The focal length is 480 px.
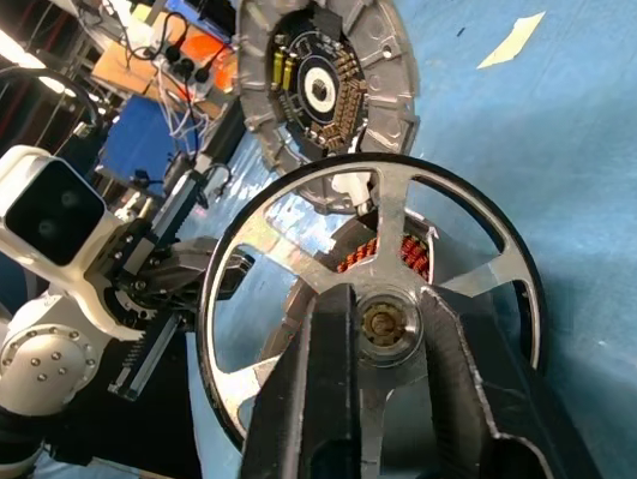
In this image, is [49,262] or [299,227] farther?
[299,227]

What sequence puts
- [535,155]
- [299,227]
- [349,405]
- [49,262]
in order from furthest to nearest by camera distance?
[299,227] → [49,262] → [535,155] → [349,405]

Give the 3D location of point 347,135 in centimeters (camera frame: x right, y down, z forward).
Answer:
(1.1, -3.9, 17.7)

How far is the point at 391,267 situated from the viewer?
0.104 m

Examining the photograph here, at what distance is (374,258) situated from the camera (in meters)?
0.105

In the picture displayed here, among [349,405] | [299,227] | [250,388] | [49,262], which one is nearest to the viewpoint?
[349,405]

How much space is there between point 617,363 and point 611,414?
12mm

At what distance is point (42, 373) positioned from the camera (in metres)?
0.289

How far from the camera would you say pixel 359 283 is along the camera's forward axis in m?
0.104

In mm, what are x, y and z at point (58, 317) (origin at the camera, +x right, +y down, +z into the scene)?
(-158, 48, 290)

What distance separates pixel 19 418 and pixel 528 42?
35.2 centimetres

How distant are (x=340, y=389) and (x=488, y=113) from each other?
0.177 metres

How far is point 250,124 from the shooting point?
0.666 feet

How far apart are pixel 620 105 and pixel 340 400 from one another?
13.6cm

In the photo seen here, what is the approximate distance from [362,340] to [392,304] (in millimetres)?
10

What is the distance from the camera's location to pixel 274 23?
0.572ft

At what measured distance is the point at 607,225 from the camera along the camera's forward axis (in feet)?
0.405

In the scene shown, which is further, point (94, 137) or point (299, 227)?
point (299, 227)

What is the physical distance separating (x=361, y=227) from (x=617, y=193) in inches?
3.31

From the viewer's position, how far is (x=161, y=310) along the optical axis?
0.245 metres

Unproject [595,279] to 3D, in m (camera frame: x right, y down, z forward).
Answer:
(0.070, 0.010, 0.117)

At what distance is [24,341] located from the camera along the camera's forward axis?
0.940 feet

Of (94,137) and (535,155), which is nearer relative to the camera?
(535,155)
